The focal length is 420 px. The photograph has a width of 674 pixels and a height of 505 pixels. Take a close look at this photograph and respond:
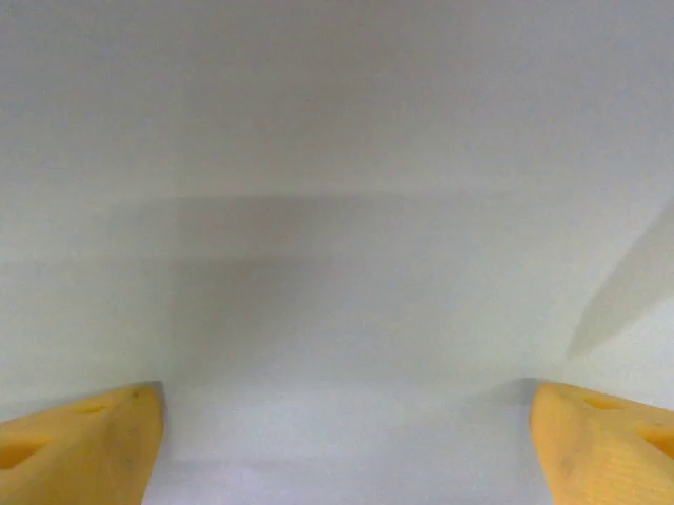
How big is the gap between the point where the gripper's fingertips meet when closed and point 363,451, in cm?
2.1

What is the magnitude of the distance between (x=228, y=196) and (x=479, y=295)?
0.186 ft

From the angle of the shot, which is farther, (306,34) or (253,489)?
(253,489)

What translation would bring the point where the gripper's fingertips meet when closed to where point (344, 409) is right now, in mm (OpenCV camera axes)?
(0, 4, 7)

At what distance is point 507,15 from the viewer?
0.07 metres

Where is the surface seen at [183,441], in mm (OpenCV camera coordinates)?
(-39, 48, 104)

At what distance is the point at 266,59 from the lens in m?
0.07

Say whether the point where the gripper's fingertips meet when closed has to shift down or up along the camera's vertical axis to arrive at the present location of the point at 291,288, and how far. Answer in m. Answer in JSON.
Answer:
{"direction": "up", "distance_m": 0.027}

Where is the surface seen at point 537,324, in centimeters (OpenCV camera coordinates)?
(4.5, 1.6, 9.2)

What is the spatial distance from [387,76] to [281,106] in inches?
0.78

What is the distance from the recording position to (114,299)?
0.294 feet

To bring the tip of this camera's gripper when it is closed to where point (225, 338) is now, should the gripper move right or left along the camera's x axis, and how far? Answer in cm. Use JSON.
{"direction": "left", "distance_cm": 2.7}

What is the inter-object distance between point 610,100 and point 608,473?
66 millimetres

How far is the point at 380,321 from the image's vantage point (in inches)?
3.62

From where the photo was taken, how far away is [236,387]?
0.322 feet

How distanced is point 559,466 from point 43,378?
0.382ft

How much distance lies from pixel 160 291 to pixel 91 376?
30 millimetres

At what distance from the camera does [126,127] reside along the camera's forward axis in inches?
3.02

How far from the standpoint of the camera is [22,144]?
7.8 centimetres

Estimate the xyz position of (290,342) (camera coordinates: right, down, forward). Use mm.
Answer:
(-11, 20, 94)

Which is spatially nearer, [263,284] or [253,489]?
[263,284]

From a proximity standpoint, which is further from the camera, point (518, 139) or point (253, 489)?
point (253, 489)

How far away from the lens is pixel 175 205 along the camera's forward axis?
82 millimetres

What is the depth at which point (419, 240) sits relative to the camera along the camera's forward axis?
85 millimetres
